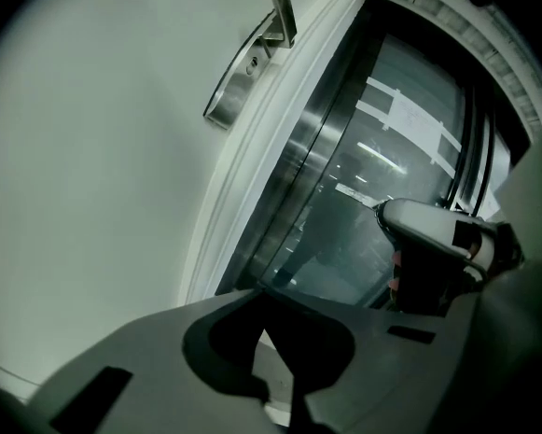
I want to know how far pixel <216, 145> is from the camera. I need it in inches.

Somewhere near 10.1 inches.

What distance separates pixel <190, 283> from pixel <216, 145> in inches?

My estimate is 16.2 inches.

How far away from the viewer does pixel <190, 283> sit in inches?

The camera is 15.2 inches from pixel <190, 283>.

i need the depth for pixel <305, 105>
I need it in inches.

Its depth is about 18.7 inches.

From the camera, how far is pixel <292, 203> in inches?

About 26.5 inches from the camera.

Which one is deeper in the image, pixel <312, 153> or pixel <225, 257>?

It's pixel <312, 153>.

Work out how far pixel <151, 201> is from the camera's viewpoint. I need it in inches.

Estimated at 7.1 inches.

